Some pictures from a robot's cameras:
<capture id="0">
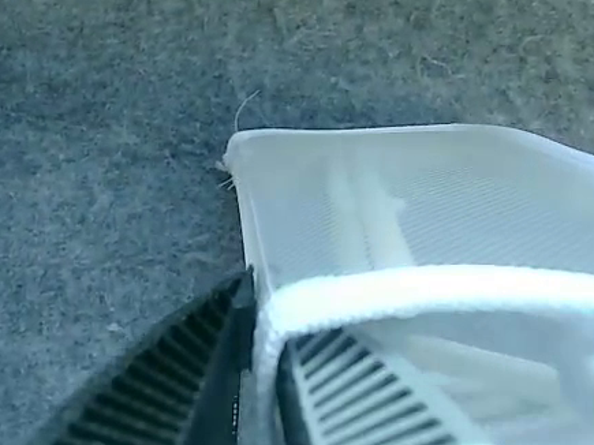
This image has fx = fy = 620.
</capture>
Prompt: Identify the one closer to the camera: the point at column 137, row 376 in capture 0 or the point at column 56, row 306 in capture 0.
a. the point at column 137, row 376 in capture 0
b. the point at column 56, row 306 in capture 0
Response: a

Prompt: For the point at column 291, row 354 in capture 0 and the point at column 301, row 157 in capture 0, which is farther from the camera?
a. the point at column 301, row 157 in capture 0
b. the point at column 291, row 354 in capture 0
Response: a

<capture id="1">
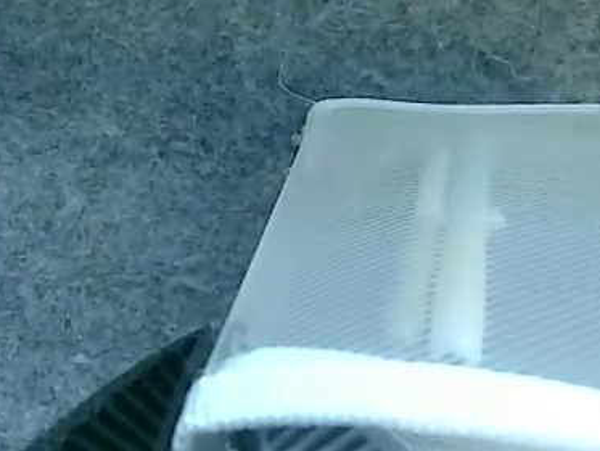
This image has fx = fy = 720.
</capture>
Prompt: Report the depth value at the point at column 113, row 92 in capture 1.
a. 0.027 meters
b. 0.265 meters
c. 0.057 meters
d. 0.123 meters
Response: b

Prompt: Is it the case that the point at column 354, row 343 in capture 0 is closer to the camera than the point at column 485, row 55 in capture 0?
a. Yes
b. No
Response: a

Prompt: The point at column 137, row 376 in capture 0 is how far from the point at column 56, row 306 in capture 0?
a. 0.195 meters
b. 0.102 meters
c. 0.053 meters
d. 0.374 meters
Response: a

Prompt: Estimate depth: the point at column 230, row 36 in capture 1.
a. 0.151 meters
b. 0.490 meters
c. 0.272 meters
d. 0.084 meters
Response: c

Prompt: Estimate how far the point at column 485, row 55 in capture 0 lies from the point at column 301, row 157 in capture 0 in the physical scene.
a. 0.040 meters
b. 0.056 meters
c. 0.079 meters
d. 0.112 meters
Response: d

